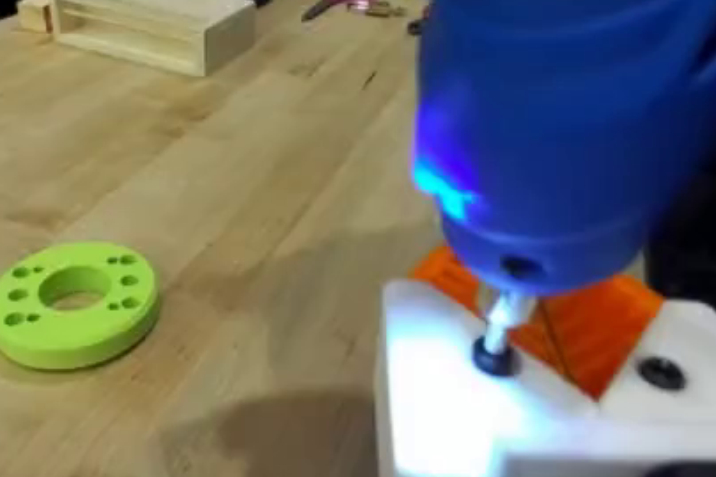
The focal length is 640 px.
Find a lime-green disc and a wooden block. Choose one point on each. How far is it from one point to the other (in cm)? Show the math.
Lime-green disc: pixel (71, 300), depth ≈ 37.4 cm
Wooden block: pixel (178, 29), depth ≈ 65.2 cm
Offset in the image plane ≈ 22.6 cm
Depth offset = 65.2 - 37.4 = 27.8 cm
Straight-line distance = √(offset in the image plane² + depth offset²) = √(22.6² + 27.8²) = 35.8 cm
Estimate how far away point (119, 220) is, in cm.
44.7
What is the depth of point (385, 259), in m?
0.441
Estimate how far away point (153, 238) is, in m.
0.434
